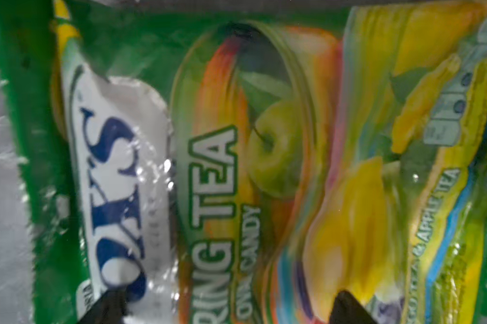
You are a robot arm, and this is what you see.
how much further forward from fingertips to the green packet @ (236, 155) 0.4 in
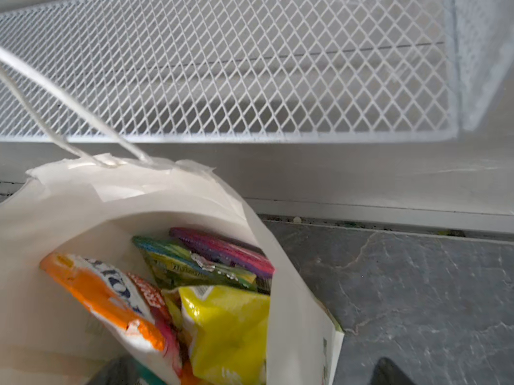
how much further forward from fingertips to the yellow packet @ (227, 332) 3.8 in
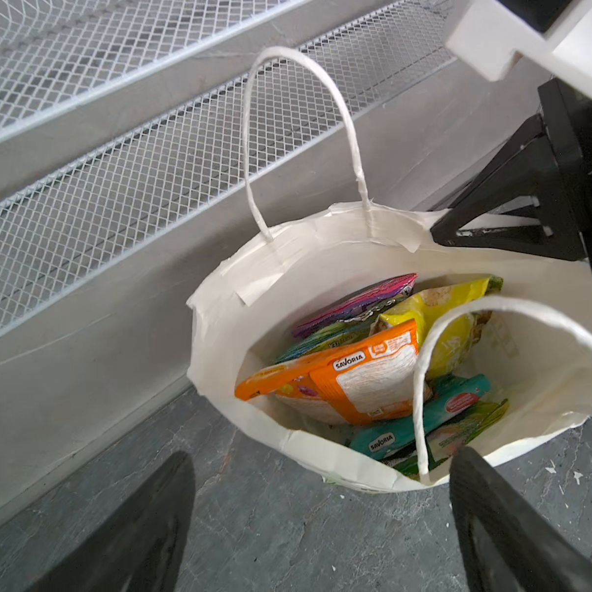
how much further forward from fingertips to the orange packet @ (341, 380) 4.3 in
